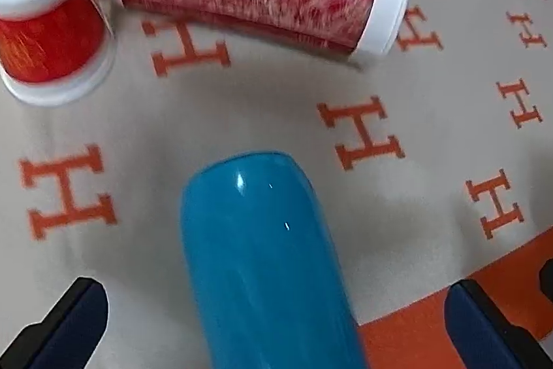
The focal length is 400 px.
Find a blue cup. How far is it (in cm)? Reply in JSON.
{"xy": [290, 364], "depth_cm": 12.5}
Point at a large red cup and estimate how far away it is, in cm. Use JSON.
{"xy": [50, 31], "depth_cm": 15.5}
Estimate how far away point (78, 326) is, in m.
0.092
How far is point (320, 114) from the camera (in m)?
0.240
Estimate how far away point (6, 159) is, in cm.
18.2
